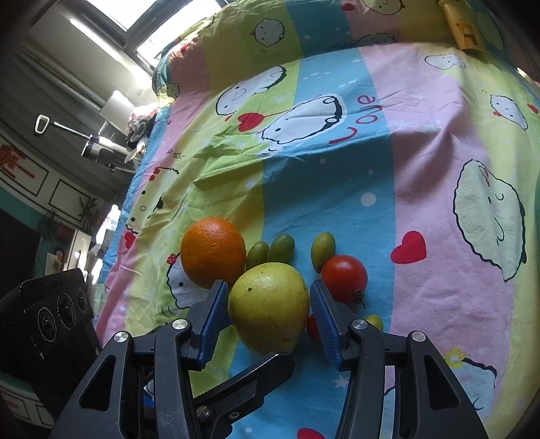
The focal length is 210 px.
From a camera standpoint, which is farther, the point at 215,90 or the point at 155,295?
the point at 215,90

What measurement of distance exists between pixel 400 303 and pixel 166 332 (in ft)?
0.438

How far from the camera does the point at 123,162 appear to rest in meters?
1.048

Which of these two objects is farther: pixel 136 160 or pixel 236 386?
pixel 136 160

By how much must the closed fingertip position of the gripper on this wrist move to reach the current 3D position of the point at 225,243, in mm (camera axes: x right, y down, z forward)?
(-34, -27, 29)

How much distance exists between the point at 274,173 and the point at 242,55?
406 mm

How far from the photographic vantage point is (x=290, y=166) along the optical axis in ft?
0.572

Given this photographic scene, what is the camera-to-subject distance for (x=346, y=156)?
0.154m

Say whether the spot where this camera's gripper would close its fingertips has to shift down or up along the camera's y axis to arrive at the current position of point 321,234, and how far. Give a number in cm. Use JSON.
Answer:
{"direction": "up", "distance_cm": 3.4}

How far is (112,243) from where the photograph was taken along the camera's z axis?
1.188ft

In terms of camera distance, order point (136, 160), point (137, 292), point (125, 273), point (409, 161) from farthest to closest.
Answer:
point (136, 160) → point (125, 273) → point (137, 292) → point (409, 161)

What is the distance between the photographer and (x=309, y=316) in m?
0.133

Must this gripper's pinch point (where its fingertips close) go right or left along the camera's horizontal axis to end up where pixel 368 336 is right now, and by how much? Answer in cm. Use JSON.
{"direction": "right", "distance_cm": 3.7}

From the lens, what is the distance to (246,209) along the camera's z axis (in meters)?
0.202

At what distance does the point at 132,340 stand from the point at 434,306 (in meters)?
0.159

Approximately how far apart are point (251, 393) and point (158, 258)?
22.6 centimetres

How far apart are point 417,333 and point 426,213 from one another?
0.309 feet

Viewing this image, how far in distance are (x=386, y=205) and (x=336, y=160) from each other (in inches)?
2.15

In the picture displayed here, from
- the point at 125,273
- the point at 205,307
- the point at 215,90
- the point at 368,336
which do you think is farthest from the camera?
the point at 215,90

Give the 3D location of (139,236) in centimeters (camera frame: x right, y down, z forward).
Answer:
(-20.8, 0.9, 29.1)

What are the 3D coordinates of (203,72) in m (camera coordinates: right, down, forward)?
(-0.167, -0.407, 0.403)

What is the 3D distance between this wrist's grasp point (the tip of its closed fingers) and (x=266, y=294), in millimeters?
21

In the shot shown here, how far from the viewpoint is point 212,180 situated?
0.222 meters

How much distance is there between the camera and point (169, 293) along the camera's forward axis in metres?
0.188

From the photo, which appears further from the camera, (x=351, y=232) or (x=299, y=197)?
(x=299, y=197)

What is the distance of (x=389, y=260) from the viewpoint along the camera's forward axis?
127 millimetres

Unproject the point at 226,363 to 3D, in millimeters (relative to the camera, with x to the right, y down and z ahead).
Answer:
(-36, 115, 153)
